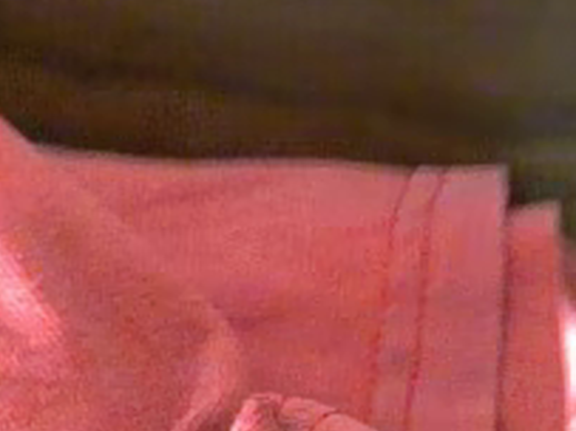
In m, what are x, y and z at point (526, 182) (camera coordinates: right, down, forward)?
(0.056, -0.008, 0.216)

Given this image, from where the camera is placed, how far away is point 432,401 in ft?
0.60

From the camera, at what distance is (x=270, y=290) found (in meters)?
0.20

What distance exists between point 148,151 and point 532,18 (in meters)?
0.10

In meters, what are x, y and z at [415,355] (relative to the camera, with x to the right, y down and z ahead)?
(0.026, 0.029, 0.188)

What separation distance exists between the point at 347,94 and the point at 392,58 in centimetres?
1.3

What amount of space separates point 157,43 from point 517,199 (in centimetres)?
9.3

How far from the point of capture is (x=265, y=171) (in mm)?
215

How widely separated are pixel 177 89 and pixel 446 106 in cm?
6.4

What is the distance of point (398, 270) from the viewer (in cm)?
19.8

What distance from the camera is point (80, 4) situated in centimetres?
21.8

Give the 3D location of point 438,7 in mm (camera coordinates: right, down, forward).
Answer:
(34, -47, 207)

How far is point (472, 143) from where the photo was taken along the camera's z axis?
21.5cm

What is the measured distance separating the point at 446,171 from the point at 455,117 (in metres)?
0.01

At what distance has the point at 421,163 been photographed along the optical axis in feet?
0.71

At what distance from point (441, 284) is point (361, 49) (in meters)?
0.06

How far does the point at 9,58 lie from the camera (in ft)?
0.74

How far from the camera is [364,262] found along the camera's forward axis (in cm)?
20.3
